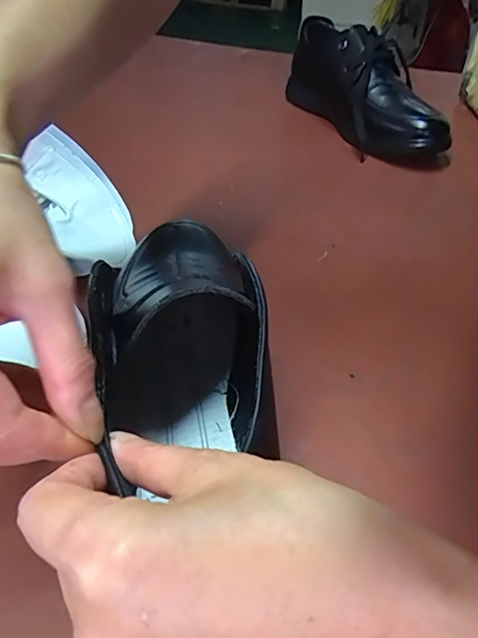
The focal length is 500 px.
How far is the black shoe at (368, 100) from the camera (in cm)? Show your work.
Opposite edges: (298, 38), (451, 145)
Physical span across the view ≈ 22.6 cm
Span in pixels = √((451 − 298)² + (145 − 38)²) = 187 px
Distance = focal length × physical span ÷ span in pixels = 500 × 22.6 ÷ 187 = 60.4 cm
